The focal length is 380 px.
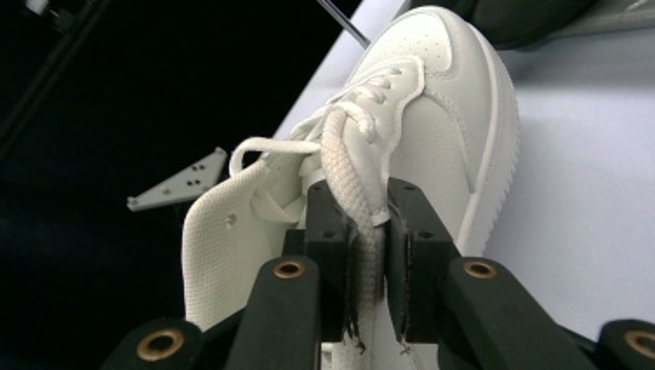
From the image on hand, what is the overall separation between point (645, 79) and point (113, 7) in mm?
1158

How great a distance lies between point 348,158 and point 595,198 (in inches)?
6.35

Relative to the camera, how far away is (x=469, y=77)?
0.530ft

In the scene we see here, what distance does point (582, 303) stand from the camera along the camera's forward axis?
17.2 cm

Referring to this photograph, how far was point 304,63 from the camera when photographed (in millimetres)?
1281

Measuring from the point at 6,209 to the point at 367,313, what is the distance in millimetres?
1263

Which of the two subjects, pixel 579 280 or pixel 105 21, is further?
pixel 105 21

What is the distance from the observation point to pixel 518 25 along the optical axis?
24.8cm

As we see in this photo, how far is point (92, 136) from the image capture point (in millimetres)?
1058

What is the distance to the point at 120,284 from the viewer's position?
117.6 centimetres

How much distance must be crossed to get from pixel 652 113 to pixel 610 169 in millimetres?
34

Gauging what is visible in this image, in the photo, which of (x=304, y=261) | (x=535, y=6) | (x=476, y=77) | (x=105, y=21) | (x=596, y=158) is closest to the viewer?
(x=304, y=261)

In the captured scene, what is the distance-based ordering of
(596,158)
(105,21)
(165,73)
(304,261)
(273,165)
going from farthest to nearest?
1. (165,73)
2. (105,21)
3. (596,158)
4. (273,165)
5. (304,261)

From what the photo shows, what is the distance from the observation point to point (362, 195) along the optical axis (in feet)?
0.30

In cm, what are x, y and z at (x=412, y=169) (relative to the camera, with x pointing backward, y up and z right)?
(-13.9, 0.6, 3.1)

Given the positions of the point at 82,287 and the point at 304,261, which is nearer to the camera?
the point at 304,261

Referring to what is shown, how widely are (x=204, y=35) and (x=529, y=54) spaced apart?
1.05m

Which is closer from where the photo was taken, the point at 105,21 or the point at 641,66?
the point at 641,66

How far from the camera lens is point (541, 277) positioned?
0.19m

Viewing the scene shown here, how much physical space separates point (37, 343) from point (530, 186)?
1396 millimetres

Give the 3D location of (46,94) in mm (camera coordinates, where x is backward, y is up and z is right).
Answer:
(-952, 229, -711)

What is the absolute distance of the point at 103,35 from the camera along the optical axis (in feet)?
3.29

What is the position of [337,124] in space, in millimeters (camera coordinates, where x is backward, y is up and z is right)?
(-110, 18, 3)
